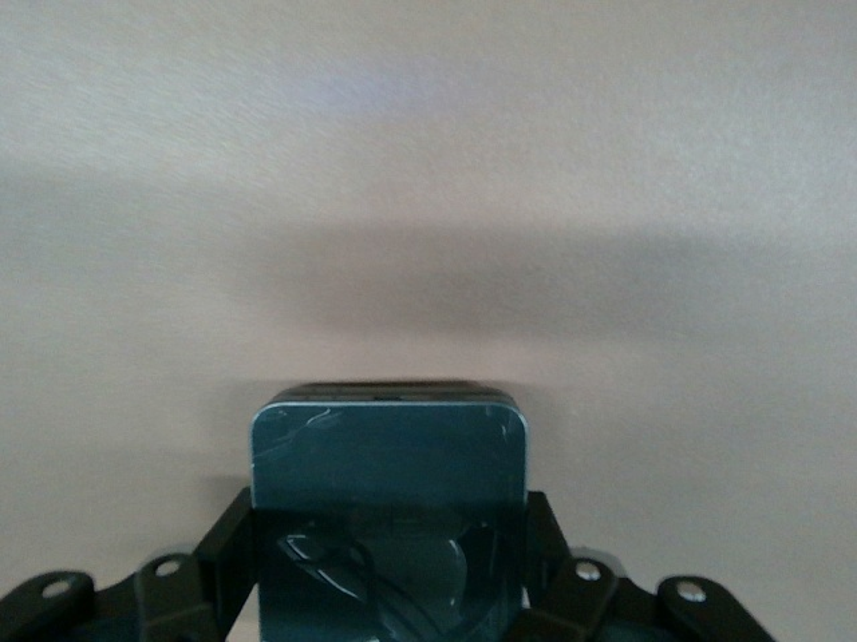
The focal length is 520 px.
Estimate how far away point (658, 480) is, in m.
0.165
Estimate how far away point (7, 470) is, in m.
0.150
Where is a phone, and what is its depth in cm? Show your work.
Position in the image: (391, 482)
Edges: (255, 511), (524, 511)
Apparent span = 524 - 255 = 269 px
Real span ~ 7.1 cm
Distance = focal length * real span / apparent span = 520 * 7.1 / 269 = 13.7 cm
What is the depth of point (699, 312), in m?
0.153
